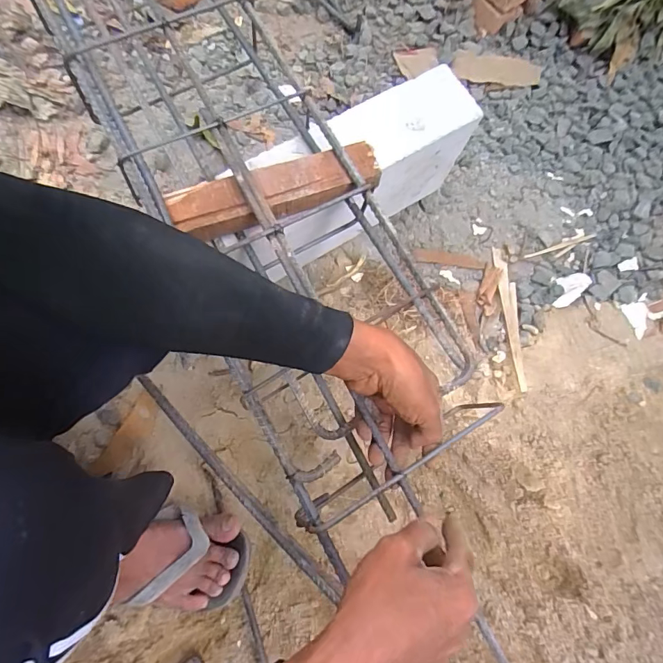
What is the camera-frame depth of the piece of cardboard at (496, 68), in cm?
89.4
